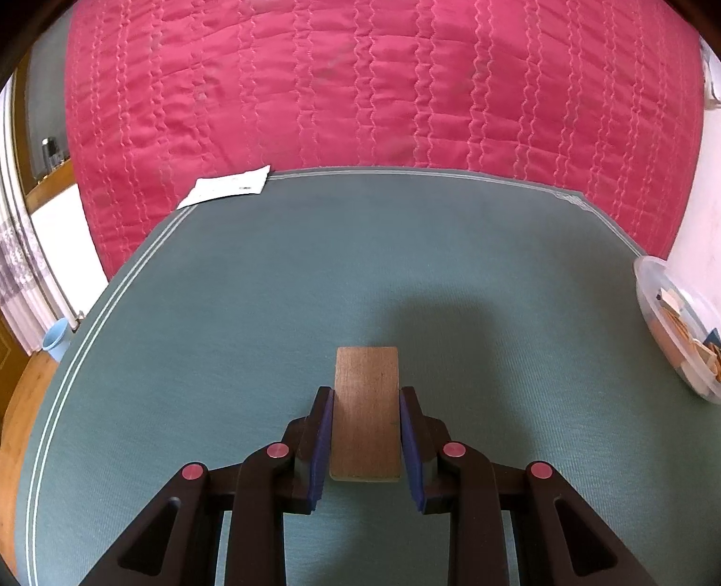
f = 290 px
| the red quilted cover located at (367, 82) camera distance | 40 centimetres |
| farther from lens, the flat wooden plank located at (365, 407) or the point at (582, 395) | The point at (582, 395) |
| which nearer the point at (328, 440) or the point at (214, 311) | The point at (328, 440) |
| camera-to-white paper located at (225, 190) distance | 42 centimetres |
| d(the flat wooden plank located at (365, 407), the point at (328, 440)) | 2 centimetres |
